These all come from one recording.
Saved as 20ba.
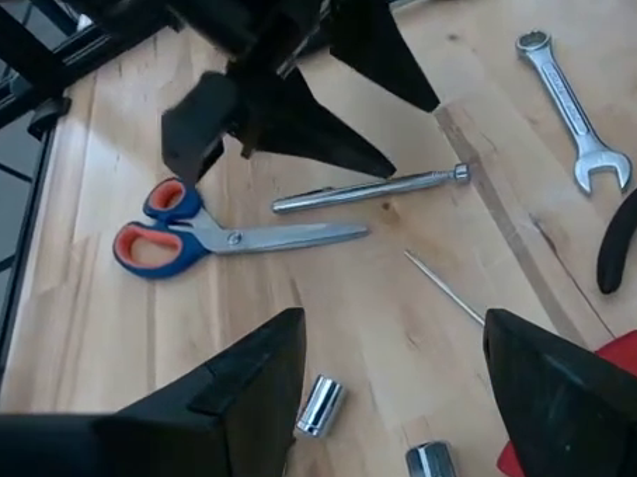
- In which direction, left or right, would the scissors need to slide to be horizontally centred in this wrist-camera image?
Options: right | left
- right
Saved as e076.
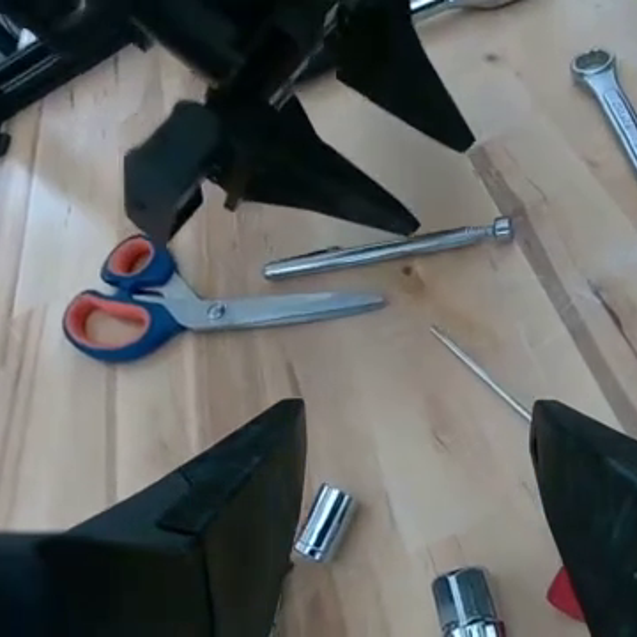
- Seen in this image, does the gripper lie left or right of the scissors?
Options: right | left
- right
